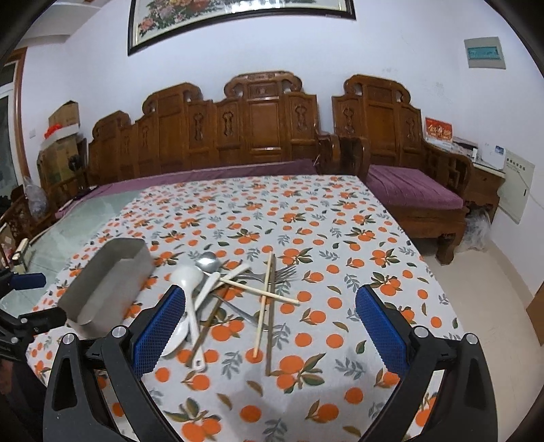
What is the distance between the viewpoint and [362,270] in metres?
0.322

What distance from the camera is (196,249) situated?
0.401 meters

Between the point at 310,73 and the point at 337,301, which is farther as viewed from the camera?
the point at 310,73

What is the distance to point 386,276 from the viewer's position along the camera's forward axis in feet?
0.990

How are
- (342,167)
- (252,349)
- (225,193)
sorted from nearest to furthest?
1. (252,349)
2. (225,193)
3. (342,167)

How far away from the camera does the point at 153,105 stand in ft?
4.046

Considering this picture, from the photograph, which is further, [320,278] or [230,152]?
[230,152]

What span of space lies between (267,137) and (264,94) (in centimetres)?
30.6

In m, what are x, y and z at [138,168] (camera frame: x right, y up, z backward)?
(-1.069, 0.491, -1.399)

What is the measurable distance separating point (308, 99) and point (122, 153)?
5.025ft

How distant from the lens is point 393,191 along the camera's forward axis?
794 mm

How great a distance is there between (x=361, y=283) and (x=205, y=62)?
1622 mm

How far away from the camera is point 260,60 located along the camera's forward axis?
1.079 metres

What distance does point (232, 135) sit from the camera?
128.5cm

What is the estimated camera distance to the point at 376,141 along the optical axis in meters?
1.203

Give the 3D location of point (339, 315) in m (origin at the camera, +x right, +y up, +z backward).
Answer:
(0.093, -0.116, -0.254)

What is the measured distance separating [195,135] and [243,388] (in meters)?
1.483

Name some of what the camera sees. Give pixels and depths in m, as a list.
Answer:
- empty grey metal tray (105, 285): 0.304 m
- fork (282, 272): 0.333 m
- metal spoon (208, 262): 0.326 m
